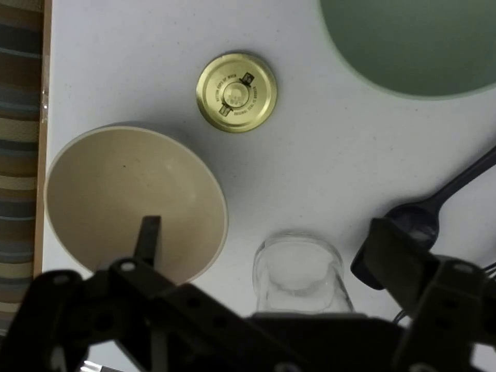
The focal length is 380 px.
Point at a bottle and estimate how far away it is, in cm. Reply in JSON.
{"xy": [298, 274], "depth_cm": 36.2}
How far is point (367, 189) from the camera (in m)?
0.338
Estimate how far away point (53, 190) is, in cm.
31.7
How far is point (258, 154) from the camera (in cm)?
33.9
